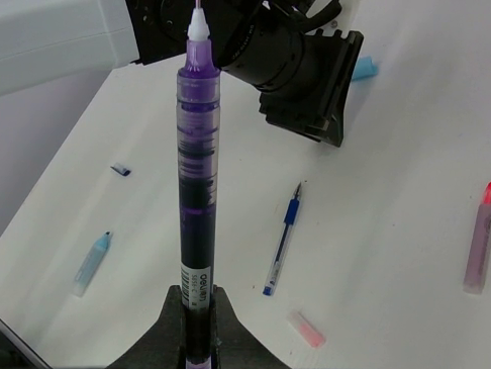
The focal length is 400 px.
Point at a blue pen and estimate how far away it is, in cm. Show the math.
Location: (96, 255)
Endpoints: (74, 293), (108, 231)
Size in pixels = √((108 - 74)² + (293 - 231)²) = 71 px
Real size ≈ 10.1 cm
Depth = focal length · real size / size in pixels = 400 · 10.1 / 71 = 56.9 cm
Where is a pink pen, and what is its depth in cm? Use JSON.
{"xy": [484, 227], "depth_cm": 33.3}
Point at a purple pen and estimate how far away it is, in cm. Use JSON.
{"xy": [199, 78], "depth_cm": 8.0}
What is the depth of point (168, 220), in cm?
53.9
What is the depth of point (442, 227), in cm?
35.6
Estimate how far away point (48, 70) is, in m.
0.260
